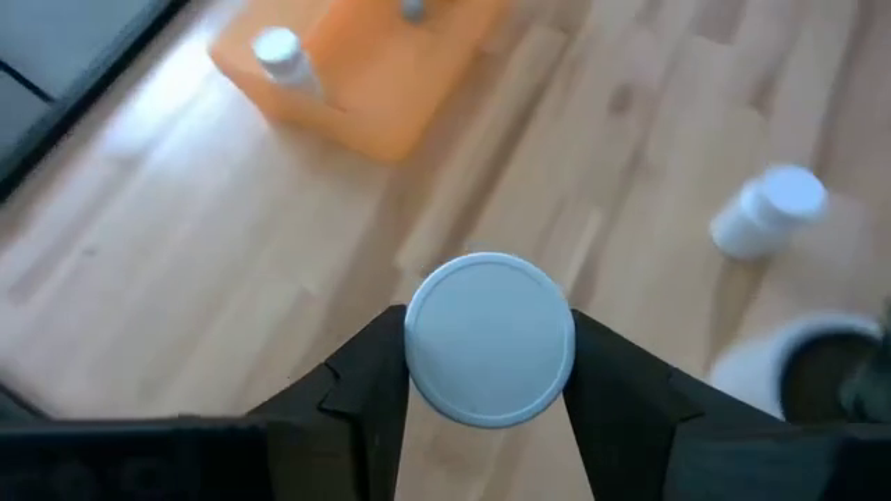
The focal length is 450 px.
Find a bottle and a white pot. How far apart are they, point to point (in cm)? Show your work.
Bottle: at (777, 203), depth ≈ 27.9 cm
White pot: at (746, 369), depth ≈ 25.8 cm
Offset across the image ≈ 10.4 cm
Depth offset = 27.9 − 25.8 = 2.1 cm
Straight-line distance = √(offset across the image² + depth offset²) = √(10.4² + 2.1²) = 10.6 cm
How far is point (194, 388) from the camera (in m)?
0.336
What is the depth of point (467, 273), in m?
0.096
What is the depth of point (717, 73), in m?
0.408
